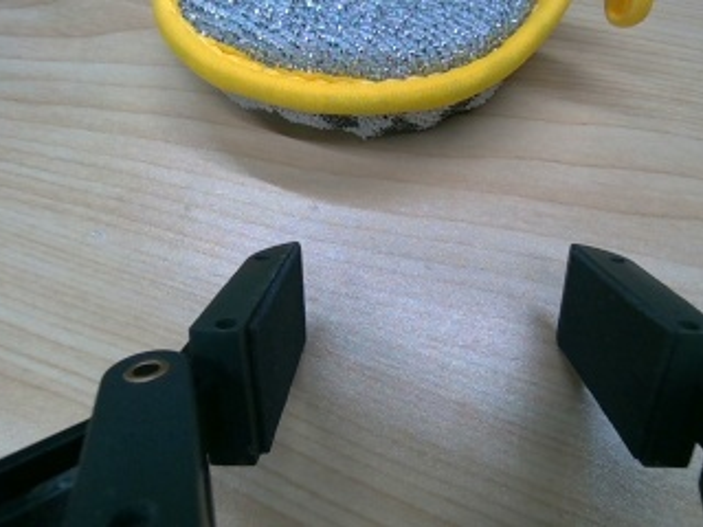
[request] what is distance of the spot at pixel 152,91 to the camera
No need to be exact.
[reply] Approximately 15 cm.
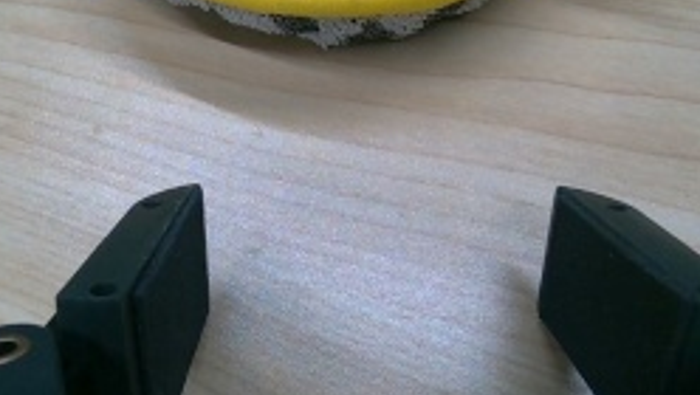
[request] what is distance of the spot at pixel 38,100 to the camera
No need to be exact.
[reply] Approximately 13 cm.
